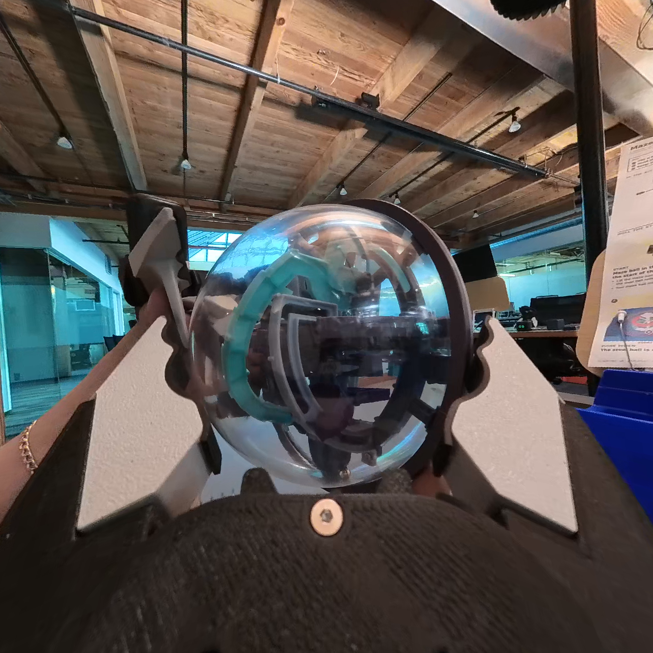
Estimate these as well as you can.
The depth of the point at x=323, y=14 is 226 cm.
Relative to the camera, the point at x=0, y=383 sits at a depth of 55 cm.
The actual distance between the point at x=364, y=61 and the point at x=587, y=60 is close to 277 cm.
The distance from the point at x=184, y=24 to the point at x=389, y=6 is 166 cm.
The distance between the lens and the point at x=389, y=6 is 224 cm.
